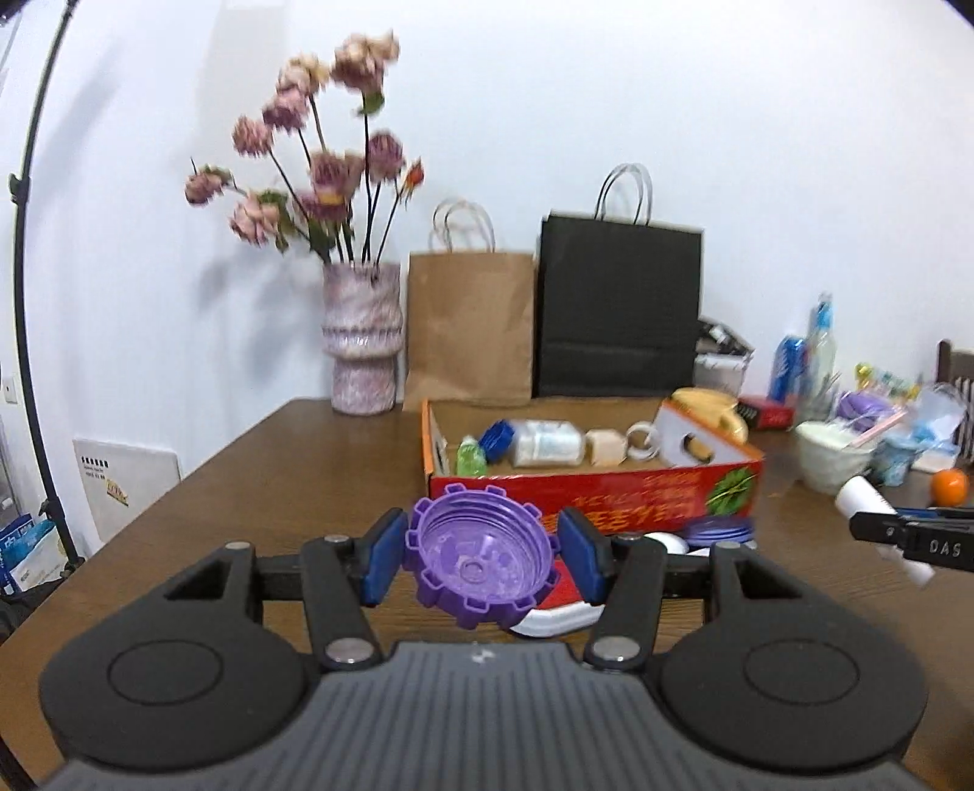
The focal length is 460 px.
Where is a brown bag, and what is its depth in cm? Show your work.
Pixel: (468, 300)
Edges: (407, 304), (534, 308)
Size in pixels = √((534 - 407)² + (308 - 304)²) = 127 px
Actual size ≈ 21.0 cm
Depth = focal length · actual size / size in pixels = 460 · 21.0 / 127 = 76.1 cm
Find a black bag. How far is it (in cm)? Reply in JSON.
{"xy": [616, 311], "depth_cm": 66.0}
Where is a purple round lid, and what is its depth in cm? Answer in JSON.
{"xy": [481, 553], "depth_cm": 14.8}
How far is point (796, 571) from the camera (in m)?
0.317
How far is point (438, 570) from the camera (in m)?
0.129
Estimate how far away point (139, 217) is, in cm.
71.9
